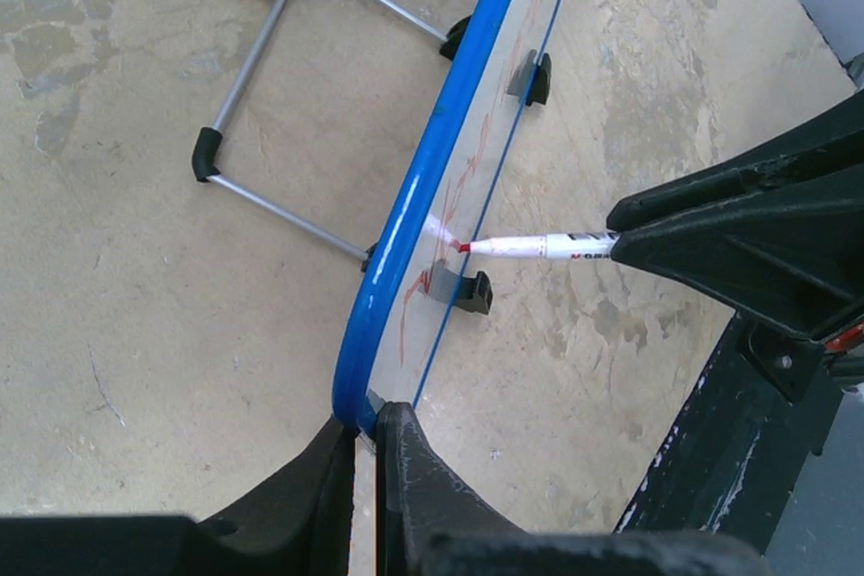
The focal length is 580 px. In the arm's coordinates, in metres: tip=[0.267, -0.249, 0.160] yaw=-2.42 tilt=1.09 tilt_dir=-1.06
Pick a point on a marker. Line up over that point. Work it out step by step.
Marker: pixel (565, 245)
Going straight down, the gripper lands at: (278, 424)
Offset right in the picture ≈ 0.084 m
Offset up in the picture ≈ 0.063 m
Picture right, in the arm's axes = (cos(yaw), sin(yaw)) = (cos(-2.42), sin(-2.42)) = (-0.751, -0.661)
Picture up, in the arm's axes = (-sin(yaw), cos(yaw)) = (0.661, -0.751)
Move = offset right × picture right + offset up × picture up = 0.084 × (-0.751, -0.661) + 0.063 × (0.661, -0.751) = (-0.021, -0.103) m
Target = tip + move = (0.267, -0.249) + (-0.021, -0.103) = (0.246, -0.352) m
Length of the move = √((-0.021)² + (-0.103)²) = 0.105 m
Lined up to begin with (within 0.02 m)? 0.105 ≥ 0.02, so no
